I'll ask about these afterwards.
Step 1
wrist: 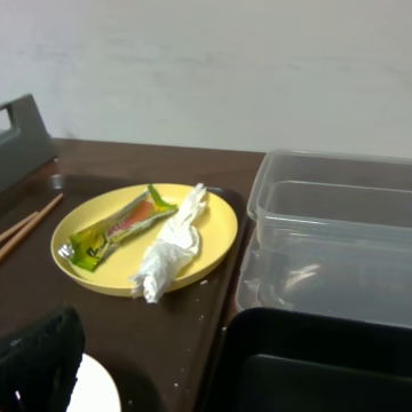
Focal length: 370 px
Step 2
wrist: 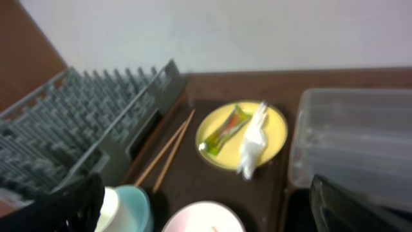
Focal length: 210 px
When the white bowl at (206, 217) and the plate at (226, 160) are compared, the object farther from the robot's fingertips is the plate.
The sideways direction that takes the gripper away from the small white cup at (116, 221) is right.
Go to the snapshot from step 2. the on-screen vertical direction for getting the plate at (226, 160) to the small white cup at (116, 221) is down
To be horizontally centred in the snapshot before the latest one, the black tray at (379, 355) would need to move left.
